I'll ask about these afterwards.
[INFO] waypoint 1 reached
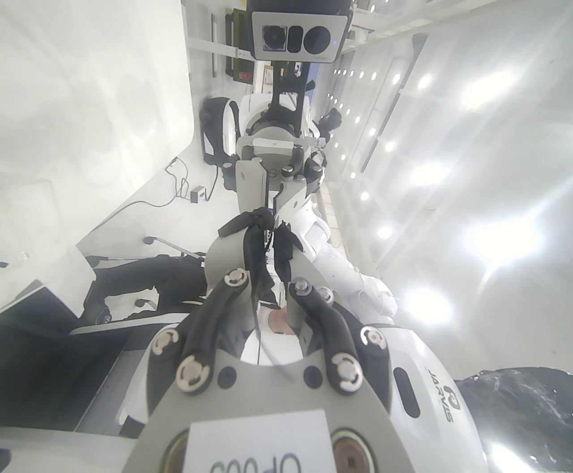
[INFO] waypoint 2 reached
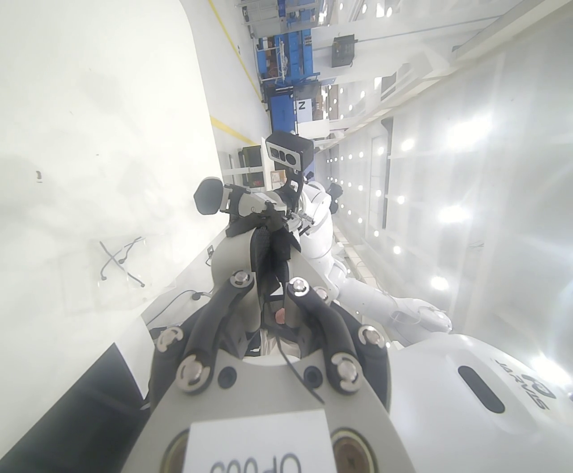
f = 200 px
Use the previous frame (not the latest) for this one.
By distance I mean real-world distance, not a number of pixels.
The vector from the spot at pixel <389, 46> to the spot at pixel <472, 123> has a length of 3.2 m.
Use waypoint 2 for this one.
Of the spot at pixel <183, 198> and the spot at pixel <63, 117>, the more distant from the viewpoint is the spot at pixel <183, 198>.
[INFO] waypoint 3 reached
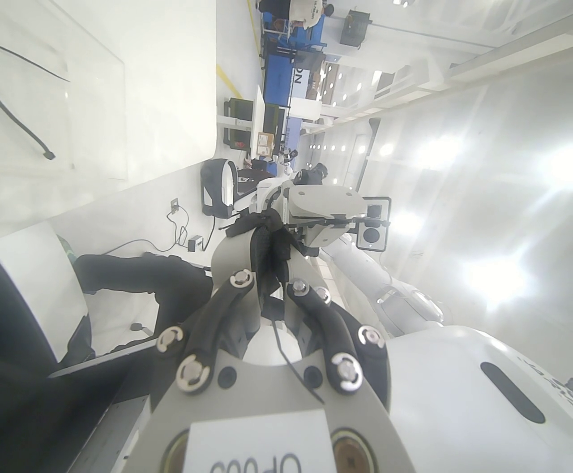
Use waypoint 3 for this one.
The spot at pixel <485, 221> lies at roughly 3.7 m from the camera.
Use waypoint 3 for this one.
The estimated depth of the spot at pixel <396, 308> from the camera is 0.5 m.
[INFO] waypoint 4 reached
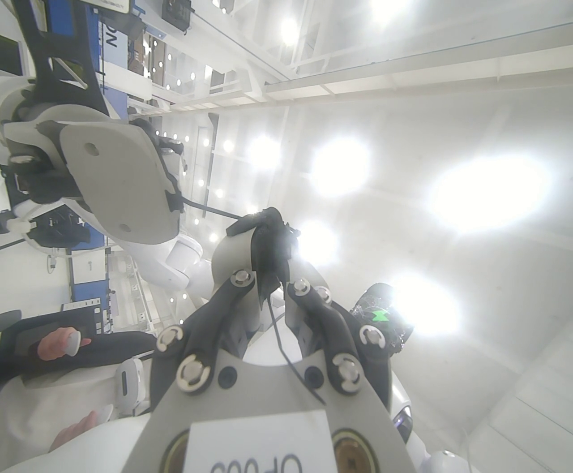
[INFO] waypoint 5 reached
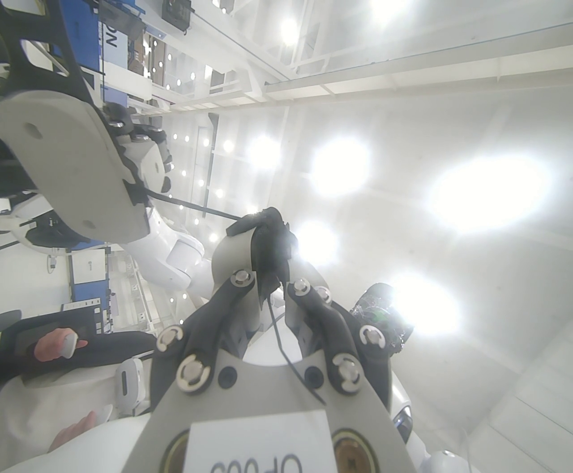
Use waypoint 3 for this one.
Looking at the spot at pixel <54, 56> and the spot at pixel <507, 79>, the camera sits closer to the spot at pixel <54, 56>.
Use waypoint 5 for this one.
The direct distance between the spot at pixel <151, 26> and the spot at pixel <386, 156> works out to 5.7 m.
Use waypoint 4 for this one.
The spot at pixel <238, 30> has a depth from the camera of 4.6 m.
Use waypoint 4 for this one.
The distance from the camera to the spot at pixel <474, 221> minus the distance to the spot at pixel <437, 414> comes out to -0.7 m.
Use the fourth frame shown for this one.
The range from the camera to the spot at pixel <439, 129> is 3.6 m.
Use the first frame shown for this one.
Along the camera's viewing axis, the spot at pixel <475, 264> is 3.7 m out.
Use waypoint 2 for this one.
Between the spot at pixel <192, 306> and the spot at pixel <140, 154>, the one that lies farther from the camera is the spot at pixel <192, 306>.
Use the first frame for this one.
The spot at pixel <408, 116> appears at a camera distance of 4.8 m.
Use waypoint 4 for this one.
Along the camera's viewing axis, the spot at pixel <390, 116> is 4.0 m out.
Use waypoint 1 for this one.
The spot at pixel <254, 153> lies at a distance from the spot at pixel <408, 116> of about 6.3 m.
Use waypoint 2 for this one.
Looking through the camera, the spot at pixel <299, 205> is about 0.4 m away.
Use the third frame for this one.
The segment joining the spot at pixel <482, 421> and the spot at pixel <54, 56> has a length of 0.6 m.
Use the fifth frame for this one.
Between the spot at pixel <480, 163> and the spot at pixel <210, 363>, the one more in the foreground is the spot at pixel <210, 363>.
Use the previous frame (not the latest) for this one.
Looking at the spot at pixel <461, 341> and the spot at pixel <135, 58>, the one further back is the spot at pixel <135, 58>.
